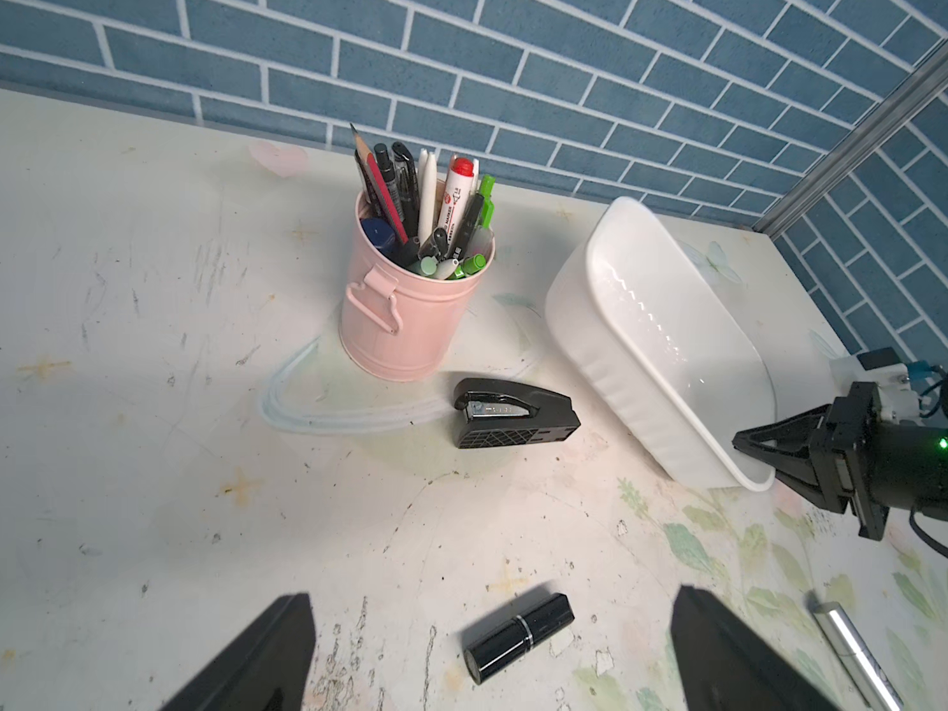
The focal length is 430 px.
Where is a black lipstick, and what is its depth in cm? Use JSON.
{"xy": [520, 635], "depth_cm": 27.1}
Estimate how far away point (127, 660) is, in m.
0.21
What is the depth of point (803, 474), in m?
0.32
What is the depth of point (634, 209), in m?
0.39
